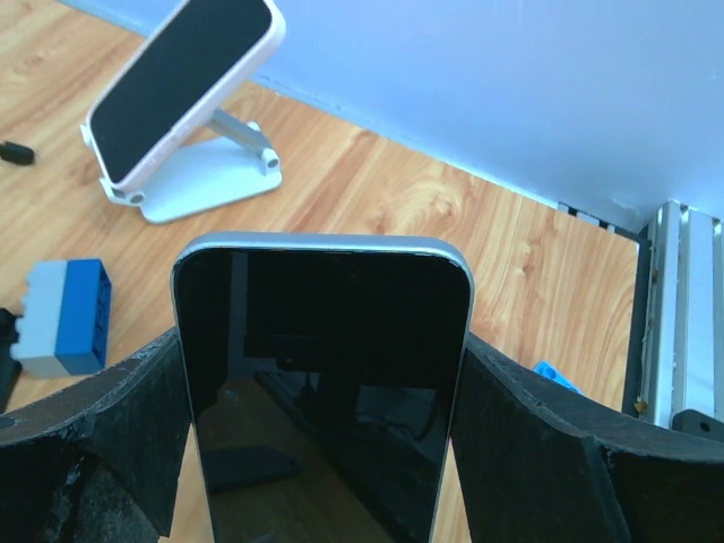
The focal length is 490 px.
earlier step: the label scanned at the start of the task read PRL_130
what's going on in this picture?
a black gripper is holding a phone-like device with a dark glossy screen over a wooden table, with another phone resting on a white stand behind it.
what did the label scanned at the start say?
the label read PRL_130.
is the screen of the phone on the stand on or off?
it looks off, since the screen is just black.
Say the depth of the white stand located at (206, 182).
about 37 centimetres
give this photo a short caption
gripper holding a dark-screened device
